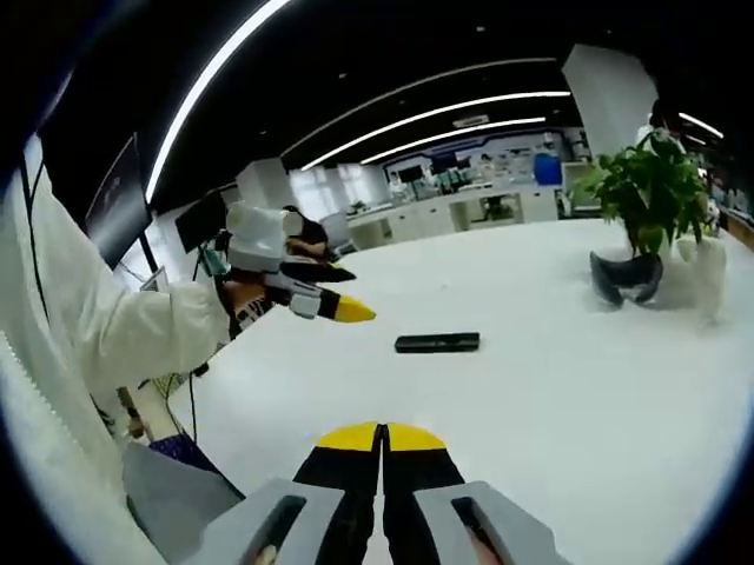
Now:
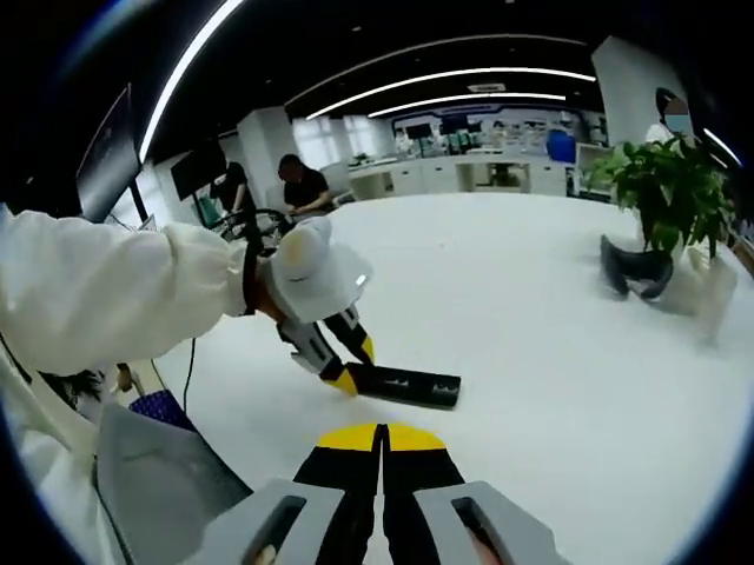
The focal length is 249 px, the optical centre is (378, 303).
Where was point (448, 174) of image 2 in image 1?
[443, 215]
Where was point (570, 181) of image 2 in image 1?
[560, 203]
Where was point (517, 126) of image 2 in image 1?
[504, 156]
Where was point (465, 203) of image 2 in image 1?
[462, 240]
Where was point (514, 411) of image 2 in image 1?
[521, 426]
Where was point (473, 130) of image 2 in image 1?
[462, 166]
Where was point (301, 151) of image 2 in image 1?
[299, 202]
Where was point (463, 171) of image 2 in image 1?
[457, 209]
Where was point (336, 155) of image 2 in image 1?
[334, 206]
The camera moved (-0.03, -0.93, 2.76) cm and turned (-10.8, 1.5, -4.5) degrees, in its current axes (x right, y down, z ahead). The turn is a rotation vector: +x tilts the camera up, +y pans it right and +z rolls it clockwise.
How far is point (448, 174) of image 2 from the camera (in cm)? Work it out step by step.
In image 1: (443, 215)
Lens distortion: too large to triangulate
Estimated depth ≈ 228.6 cm
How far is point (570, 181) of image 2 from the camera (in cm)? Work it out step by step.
In image 1: (560, 203)
Lens distortion: too large to triangulate
Estimated depth ≈ 166.5 cm
